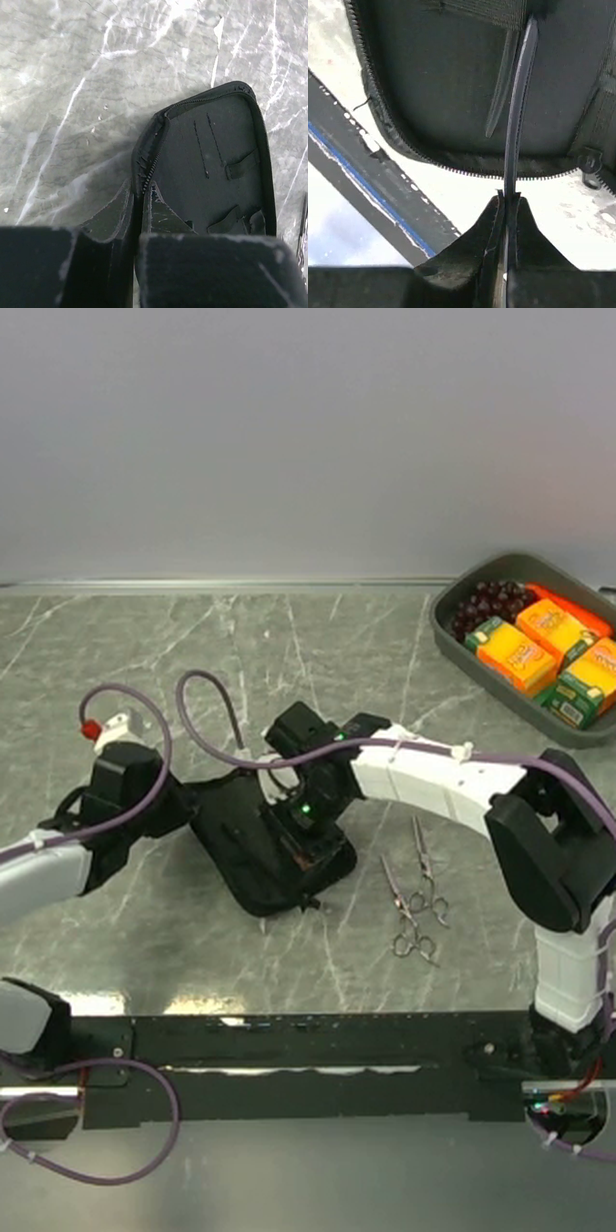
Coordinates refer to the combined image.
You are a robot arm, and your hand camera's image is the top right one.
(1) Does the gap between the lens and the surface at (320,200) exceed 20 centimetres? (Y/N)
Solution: Y
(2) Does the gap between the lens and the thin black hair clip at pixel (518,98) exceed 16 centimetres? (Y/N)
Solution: N
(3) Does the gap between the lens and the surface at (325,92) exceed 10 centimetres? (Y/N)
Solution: Y
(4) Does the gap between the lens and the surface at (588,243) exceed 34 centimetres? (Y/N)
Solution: N
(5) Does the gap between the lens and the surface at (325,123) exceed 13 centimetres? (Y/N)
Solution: Y
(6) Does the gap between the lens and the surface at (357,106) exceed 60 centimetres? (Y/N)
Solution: N
